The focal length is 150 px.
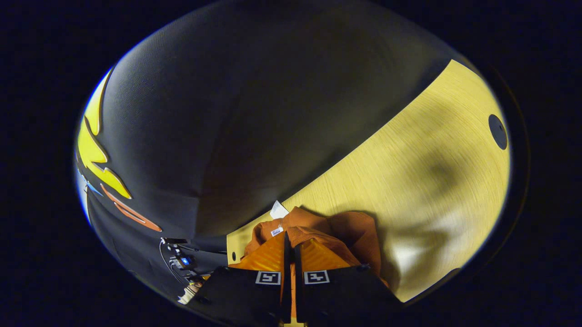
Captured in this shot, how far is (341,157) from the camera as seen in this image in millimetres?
247

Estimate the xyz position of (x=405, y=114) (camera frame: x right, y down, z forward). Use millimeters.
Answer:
(182, -96, 166)

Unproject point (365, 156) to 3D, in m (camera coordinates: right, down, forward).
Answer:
(0.120, -0.020, 0.216)

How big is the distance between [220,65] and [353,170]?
23.7 centimetres

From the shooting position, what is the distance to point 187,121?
0.316 ft

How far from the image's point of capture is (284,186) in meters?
0.277

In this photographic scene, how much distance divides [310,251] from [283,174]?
0.155m

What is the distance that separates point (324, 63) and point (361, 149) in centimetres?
17.6

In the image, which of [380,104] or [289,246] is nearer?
[289,246]

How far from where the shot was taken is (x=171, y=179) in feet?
0.469

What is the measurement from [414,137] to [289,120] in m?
0.176

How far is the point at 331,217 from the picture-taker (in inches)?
8.63

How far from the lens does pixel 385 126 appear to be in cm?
19.6

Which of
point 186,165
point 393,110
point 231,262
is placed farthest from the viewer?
point 231,262

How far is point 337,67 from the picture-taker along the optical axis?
9.5cm

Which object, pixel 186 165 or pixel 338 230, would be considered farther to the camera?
pixel 338 230

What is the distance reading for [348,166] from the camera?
0.237m

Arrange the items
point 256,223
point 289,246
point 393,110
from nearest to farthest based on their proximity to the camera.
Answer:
point 289,246 < point 393,110 < point 256,223

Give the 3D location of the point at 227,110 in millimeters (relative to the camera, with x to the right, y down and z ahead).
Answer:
(-53, -53, 105)

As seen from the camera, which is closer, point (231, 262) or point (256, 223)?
point (256, 223)

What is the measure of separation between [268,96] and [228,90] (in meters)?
0.034

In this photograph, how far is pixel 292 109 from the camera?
0.128 meters

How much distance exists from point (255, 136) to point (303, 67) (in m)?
0.089
